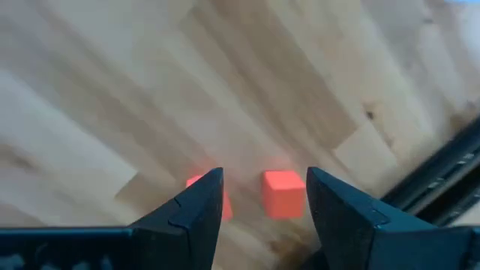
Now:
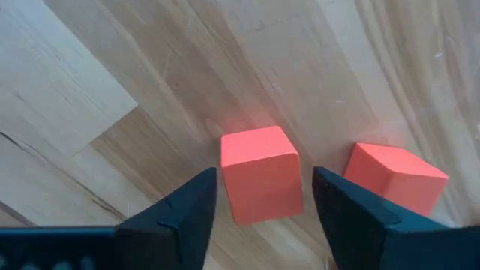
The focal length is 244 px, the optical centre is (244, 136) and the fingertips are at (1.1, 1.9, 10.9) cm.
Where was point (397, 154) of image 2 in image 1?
[288, 175]
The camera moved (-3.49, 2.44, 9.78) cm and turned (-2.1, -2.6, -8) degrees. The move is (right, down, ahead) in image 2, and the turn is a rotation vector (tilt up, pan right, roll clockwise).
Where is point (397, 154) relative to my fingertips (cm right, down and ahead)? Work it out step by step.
Match in image 1: (288, 175)
Lens distortion: small
Without the rotation = (288, 175) rotated by (2.1, 2.6, 8) degrees = (294, 173)
Parallax in x = 294 - 397 = -103 px
Pixels from centre = 294 - 244 = 50 px
Depth = (focal length * move right - pixels from centre * move ahead) / parallax = (244 * (-3.49) - 50 * 9.78) / (-103) = (-851.56 - 489) / (-103) = -1340.56 / (-103) = 13.0 cm
Right of the camera = (x - centre x) * depth / focal length = (397 - 244) * 13.0 / 244 = 8.2 cm
Down from the camera = (y - centre y) * depth / focal length = (154 - 136) * 13.0 / 244 = 1.0 cm
Offset = (right, down, depth) - fingertips = (8.2, 1.0, 13.0) - (1.1, 1.9, 10.9) = (7.1, -0.9, 2.1) cm
If I closed now, would that point be between the fingertips? no
